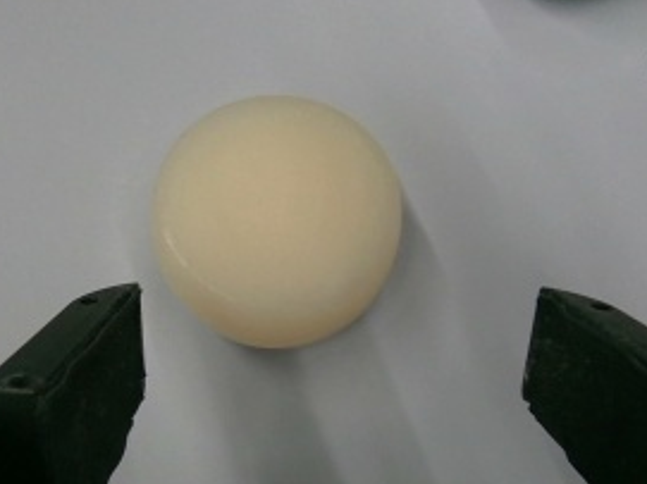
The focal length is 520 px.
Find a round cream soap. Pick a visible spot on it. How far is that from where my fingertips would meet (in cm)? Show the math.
Where the fingertips would meet: pixel (324, 304), depth ≈ 11.2 cm
Round cream soap: pixel (278, 206), depth ≈ 13.0 cm
Ahead = object depth − fingertip depth = 13.0 − 11.2 = 1.8 cm
Right of the fingertips ≈ -1.0 cm
Down from the fingertips ≈ -2.3 cm
Total distance = √(ahead² + right² + down²) = √(1.8² + (-1.0)² + (-2.3)²) = 3.1 cm
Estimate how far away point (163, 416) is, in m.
0.148
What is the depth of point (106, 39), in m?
0.192
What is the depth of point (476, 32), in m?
0.185
